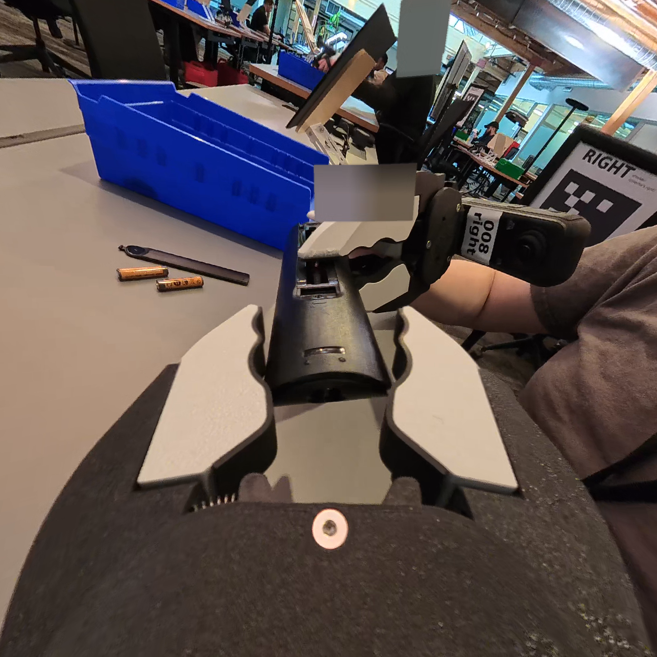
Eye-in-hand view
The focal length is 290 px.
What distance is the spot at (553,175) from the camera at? 63.8 cm
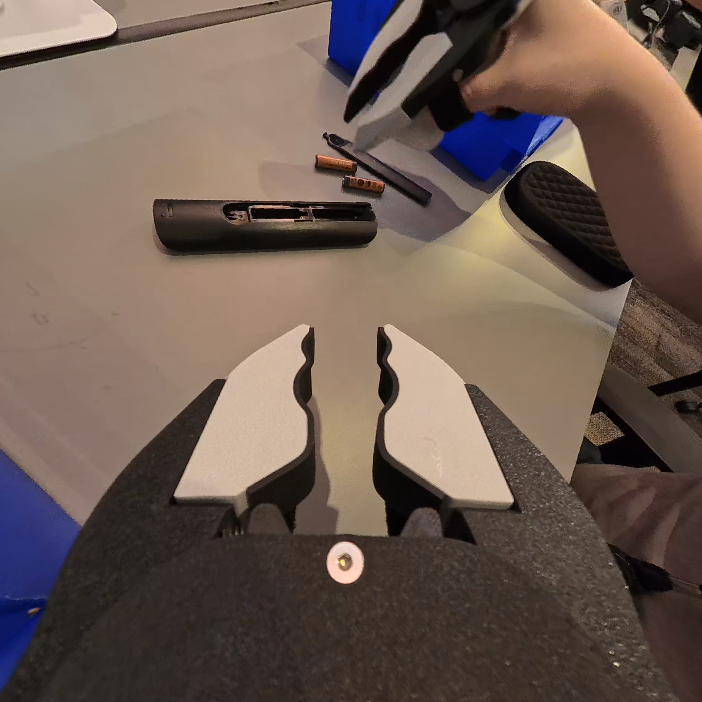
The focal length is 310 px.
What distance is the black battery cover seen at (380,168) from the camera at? 32.7 cm
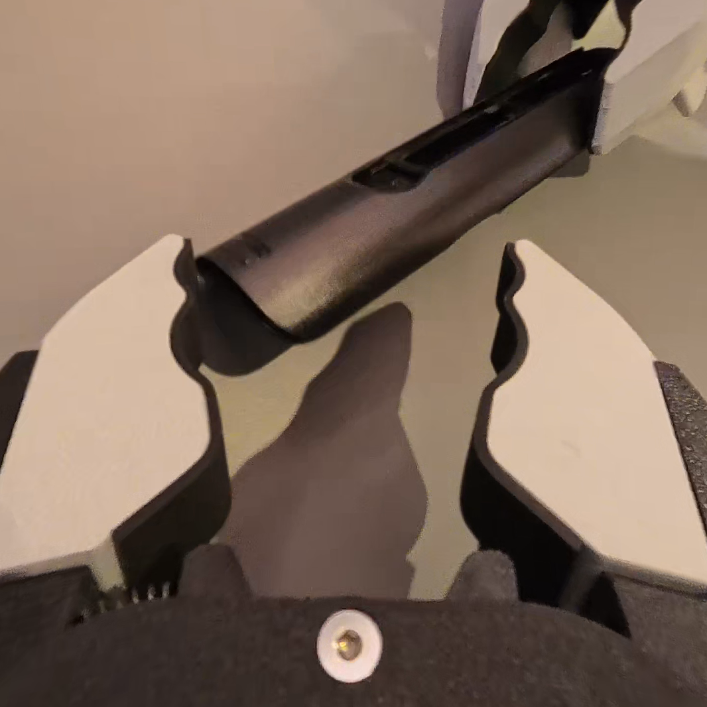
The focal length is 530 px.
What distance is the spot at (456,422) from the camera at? 17.6 cm
